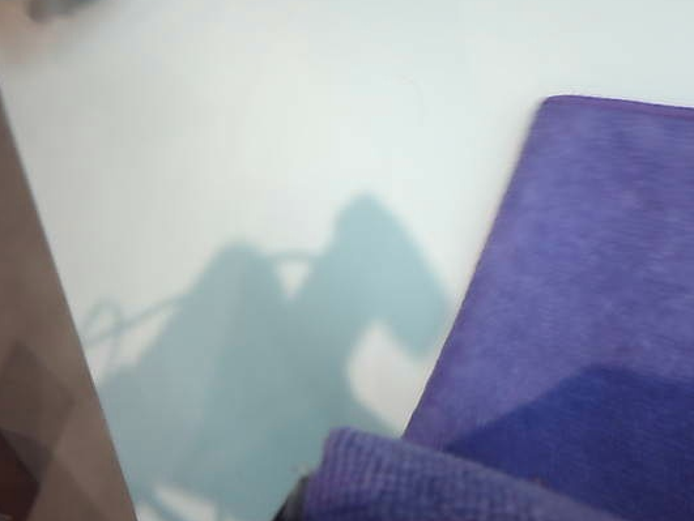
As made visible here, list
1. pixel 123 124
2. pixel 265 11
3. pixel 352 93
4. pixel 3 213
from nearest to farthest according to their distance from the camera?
pixel 352 93 < pixel 265 11 < pixel 123 124 < pixel 3 213

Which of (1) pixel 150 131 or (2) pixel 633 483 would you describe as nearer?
(2) pixel 633 483

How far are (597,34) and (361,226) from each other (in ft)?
0.408

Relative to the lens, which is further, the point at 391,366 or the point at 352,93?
the point at 352,93

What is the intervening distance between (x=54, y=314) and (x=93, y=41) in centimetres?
172.4

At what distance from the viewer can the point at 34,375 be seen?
6.461 feet

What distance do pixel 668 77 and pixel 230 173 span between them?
0.724 feet

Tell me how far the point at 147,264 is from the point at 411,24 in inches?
8.05

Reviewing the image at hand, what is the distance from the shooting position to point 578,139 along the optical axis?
0.219 meters

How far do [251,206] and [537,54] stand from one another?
16.1 centimetres

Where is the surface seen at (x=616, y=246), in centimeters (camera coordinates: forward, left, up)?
(20.2, -9.3, 0.5)

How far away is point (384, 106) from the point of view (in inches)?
10.96

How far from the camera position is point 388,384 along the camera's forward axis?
0.804 ft

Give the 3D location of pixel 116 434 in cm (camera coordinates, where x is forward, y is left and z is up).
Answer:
(34.1, 12.8, -9.7)

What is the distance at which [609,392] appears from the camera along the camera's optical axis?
0.192 metres

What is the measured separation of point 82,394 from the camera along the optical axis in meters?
1.788

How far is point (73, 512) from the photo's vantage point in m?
1.696

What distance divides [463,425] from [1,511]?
6.509 feet

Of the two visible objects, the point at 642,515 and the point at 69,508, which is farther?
the point at 69,508

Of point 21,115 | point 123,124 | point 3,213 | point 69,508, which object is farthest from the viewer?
point 3,213

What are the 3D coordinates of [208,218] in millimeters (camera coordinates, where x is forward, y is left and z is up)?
(337, 77, 23)

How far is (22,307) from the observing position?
2.101 meters

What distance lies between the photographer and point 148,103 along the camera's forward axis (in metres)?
0.398
